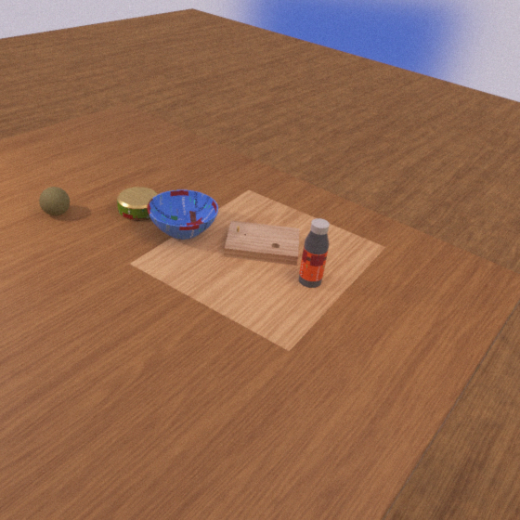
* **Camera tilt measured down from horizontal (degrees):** 36
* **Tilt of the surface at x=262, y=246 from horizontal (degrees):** 0
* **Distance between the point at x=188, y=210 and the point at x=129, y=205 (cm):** 12
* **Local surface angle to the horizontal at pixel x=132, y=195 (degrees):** 0
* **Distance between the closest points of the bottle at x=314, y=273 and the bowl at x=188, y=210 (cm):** 19
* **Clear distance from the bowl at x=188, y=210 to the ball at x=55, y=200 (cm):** 16
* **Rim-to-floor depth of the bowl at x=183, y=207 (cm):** 5
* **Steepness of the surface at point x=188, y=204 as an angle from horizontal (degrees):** 56
